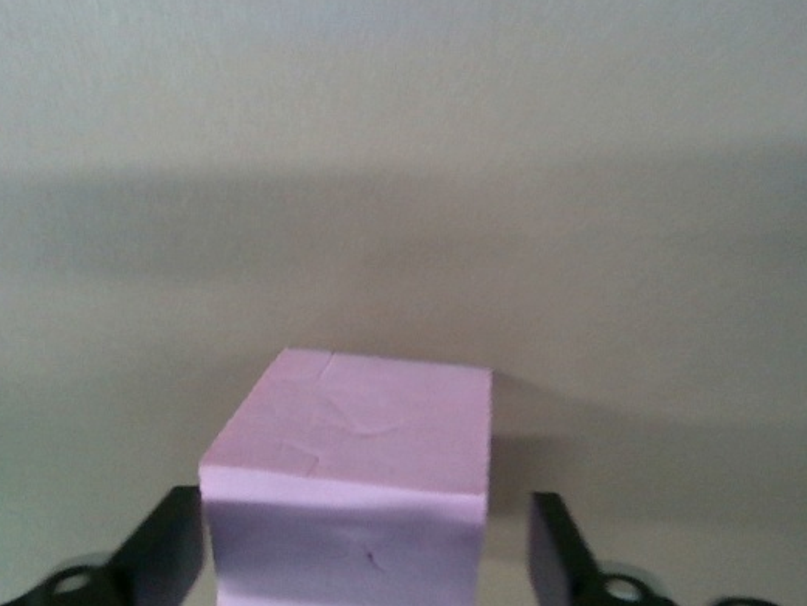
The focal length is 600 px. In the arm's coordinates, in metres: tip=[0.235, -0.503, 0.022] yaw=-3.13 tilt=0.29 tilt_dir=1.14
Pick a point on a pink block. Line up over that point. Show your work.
Pink block: at (346, 475)
Where the gripper would land: (366, 526)
Offset right in the picture ≈ 0.001 m
Offset up in the picture ≈ 0.035 m
Picture right, in the arm's axes = (cos(yaw), sin(yaw)) = (cos(-3.13), sin(-3.13)) = (-1.000, -0.012)
Picture up, in the arm's axes = (-sin(yaw), cos(yaw)) = (0.012, -1.000)
Move = offset right * picture right + offset up * picture up = 0.001 * (-1.000, -0.012) + 0.035 * (0.012, -1.000) = (-0.001, -0.035) m
Target = tip + move = (0.235, -0.503) + (-0.001, -0.035) = (0.234, -0.538) m
Distance to move = sqrt((-0.001)^2 + (-0.035)^2) = 0.035 m
Lined up before moving (within 0.02 m)? 0.035 >= 0.02, so no
